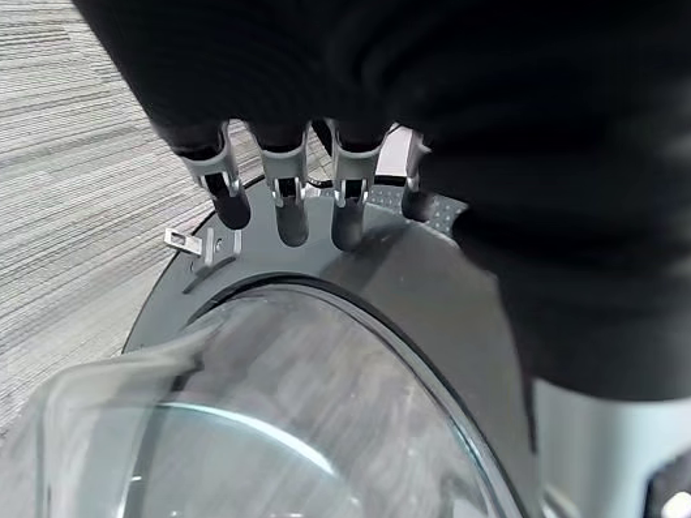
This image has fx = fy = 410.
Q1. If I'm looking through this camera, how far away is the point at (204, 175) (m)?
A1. The camera is 0.135 m from the point at (204, 175).

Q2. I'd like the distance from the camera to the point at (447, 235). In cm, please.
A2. Roughly 14.3 cm from the viewpoint.

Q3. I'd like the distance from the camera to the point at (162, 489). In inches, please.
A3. Depth: 6.2 in.

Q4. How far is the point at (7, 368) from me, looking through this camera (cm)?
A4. Close to 44.2 cm.

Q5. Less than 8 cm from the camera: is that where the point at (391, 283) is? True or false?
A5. False

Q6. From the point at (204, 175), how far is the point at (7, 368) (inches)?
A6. Looks like 19.0 in.

